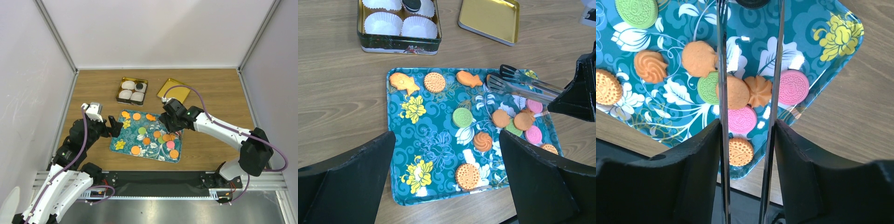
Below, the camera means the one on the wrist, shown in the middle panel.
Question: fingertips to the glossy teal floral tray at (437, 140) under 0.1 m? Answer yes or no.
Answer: no

